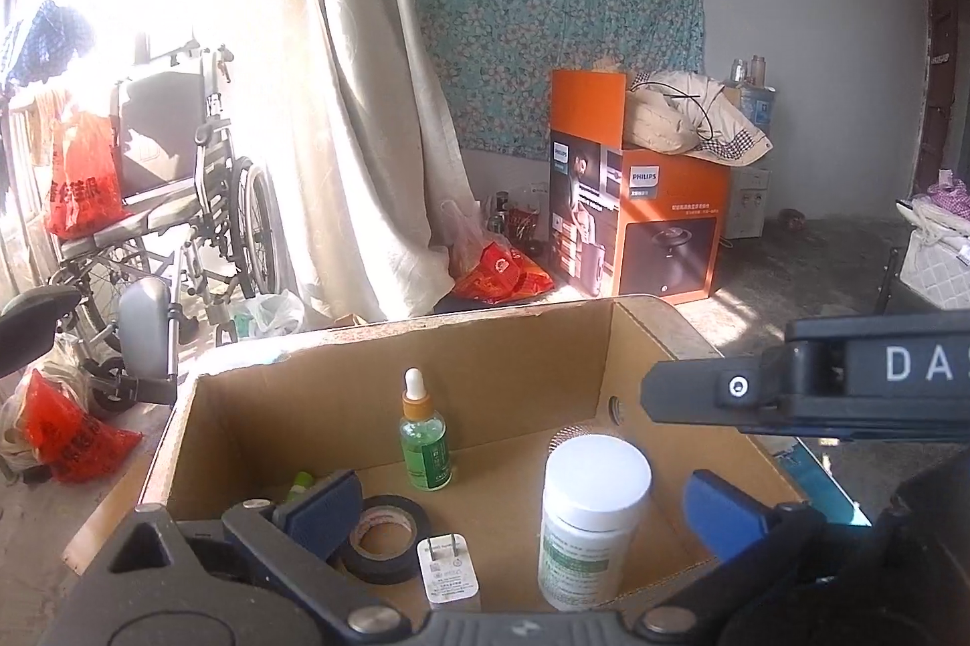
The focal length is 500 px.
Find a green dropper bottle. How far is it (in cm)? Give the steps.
Pixel: (425, 437)
Opposite edges: (400, 432), (445, 426)
Apparent size = sqrt((445 - 400)^2 + (432 - 426)^2) = 45 px
True size ≈ 3.4 cm
Depth = focal length * true size / apparent size = 500 * 3.4 / 45 = 37.8 cm
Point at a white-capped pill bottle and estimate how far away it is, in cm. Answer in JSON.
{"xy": [596, 531], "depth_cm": 24.3}
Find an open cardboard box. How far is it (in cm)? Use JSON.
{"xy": [399, 397], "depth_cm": 36.7}
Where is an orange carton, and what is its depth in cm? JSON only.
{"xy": [639, 210], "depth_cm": 141.2}
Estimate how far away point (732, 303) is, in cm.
170.0
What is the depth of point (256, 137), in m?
1.349
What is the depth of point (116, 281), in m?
1.284
